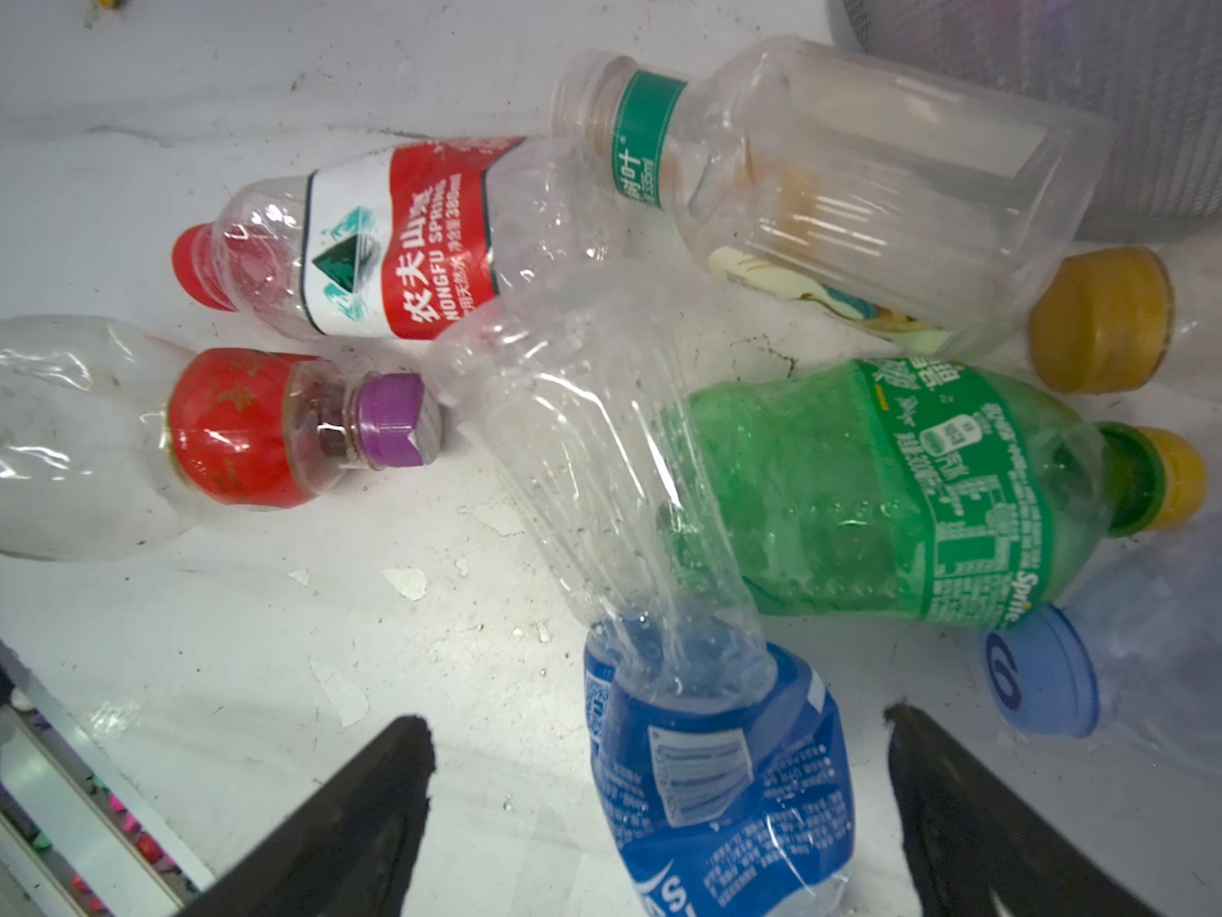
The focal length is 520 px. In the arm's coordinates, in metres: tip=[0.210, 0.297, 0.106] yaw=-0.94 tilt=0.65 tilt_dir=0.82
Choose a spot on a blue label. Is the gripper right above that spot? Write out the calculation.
Blue label: at (720, 785)
Spot straight below the gripper: (662, 694)
Error right in the picture ≈ 0.013 m
Error up in the picture ≈ -0.021 m
Picture right, in the arm's axes = (cos(yaw), sin(yaw)) = (cos(-0.94), sin(-0.94)) = (0.590, -0.808)
Picture up, in the arm's axes = (-sin(yaw), cos(yaw)) = (0.808, 0.590)
Move = error right × picture right + error up × picture up = 0.013 × (0.590, -0.808) + (-0.021) × (0.808, 0.590) = (-0.009, -0.023) m
Target = tip + move = (0.210, 0.297) + (-0.009, -0.023) = (0.201, 0.274) m
Length of the move = √((-0.009)² + (-0.023)²) = 0.025 m
Lined up (within 0.02 m)? 0.025 ≥ 0.02, so no
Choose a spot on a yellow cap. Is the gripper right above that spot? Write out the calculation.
Yellow cap: at (1184, 477)
Spot straight below the gripper: (662, 694)
Error right in the picture ≈ 0.144 m
Error up in the picture ≈ 0.048 m
Picture right, in the arm's axes = (cos(yaw), sin(yaw)) = (cos(-0.94), sin(-0.94)) = (0.590, -0.808)
Picture up, in the arm's axes = (-sin(yaw), cos(yaw)) = (0.808, 0.590)
Move = error right × picture right + error up × picture up = 0.144 × (0.590, -0.808) + 0.048 × (0.808, 0.590) = (0.124, -0.088) m
Target = tip + move = (0.210, 0.297) + (0.124, -0.088) = (0.334, 0.209) m
Length of the move = √(0.124² + (-0.088)²) = 0.152 m
Lined up (within 0.02 m)? 0.152 ≥ 0.02, so no
